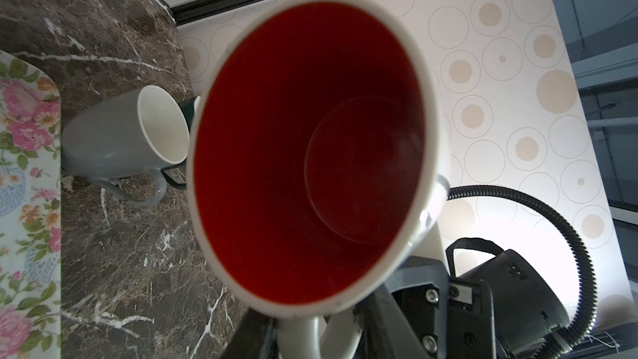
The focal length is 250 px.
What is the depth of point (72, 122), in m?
0.24
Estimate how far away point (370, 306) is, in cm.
7.6
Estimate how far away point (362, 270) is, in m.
0.07
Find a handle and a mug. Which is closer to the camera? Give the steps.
Handle: at (155, 172), depth ≈ 25.3 cm
Mug: at (126, 137), depth ≈ 22.9 cm
Compare the depths: 22.9 < 25.3
Closer to the camera: mug
